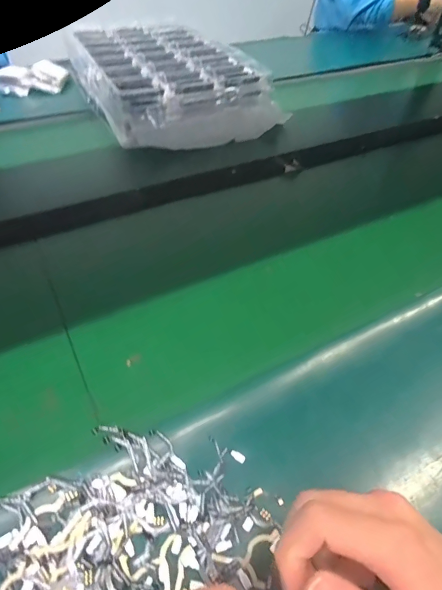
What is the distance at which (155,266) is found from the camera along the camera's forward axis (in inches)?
23.84

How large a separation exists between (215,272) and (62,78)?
553 millimetres

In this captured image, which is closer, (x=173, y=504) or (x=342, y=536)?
(x=342, y=536)

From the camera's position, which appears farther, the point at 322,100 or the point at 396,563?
the point at 322,100

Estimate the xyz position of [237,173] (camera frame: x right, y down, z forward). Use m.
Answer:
(0.025, -0.188, 0.588)

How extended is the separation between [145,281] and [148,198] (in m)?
0.128

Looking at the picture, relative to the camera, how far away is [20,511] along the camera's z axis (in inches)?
10.11

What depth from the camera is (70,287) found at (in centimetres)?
55.2

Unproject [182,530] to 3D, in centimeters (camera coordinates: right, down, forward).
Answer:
(-2.6, 15.7, 25.4)

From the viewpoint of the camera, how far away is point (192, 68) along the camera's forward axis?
712mm

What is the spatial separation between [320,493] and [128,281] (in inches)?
17.73

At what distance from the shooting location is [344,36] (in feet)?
4.037

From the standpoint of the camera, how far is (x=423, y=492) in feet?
0.972

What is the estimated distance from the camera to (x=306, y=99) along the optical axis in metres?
1.176

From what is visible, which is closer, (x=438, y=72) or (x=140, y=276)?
(x=140, y=276)

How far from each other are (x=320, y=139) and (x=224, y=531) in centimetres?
125.3

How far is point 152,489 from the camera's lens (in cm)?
27.0

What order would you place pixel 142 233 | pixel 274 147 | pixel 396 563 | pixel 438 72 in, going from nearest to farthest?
pixel 396 563
pixel 142 233
pixel 274 147
pixel 438 72

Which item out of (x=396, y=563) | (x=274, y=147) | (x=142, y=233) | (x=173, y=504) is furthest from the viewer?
(x=274, y=147)

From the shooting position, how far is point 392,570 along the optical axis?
178 mm

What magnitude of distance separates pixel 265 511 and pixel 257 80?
0.679 metres

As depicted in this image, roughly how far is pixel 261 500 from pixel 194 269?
1.338ft

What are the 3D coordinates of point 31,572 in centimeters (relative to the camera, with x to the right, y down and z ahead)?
(-11.7, 17.1, 23.5)
